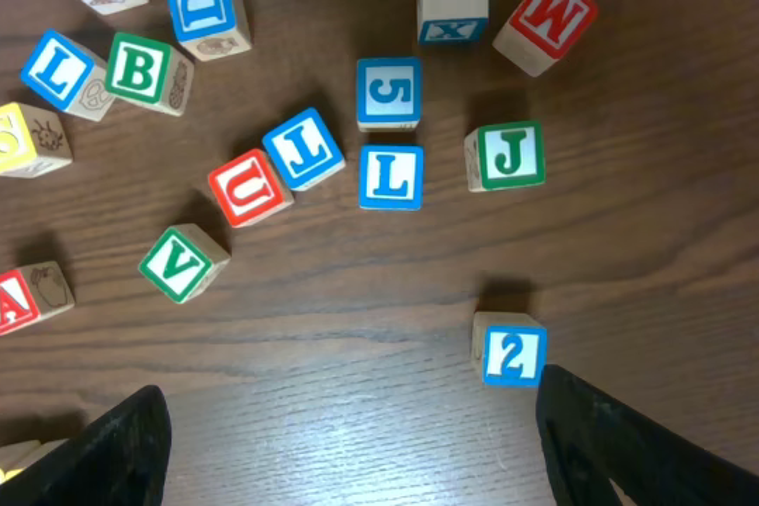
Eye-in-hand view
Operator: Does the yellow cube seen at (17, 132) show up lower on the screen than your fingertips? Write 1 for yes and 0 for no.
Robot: 0.
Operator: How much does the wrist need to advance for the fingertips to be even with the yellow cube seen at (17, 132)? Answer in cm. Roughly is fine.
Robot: Around 16cm.
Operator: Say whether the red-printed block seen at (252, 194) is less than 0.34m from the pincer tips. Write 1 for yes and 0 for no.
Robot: 1
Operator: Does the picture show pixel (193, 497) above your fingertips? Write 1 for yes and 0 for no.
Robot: 0.
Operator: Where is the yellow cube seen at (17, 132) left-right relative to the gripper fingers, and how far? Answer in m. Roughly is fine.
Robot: Left: 0.17m.
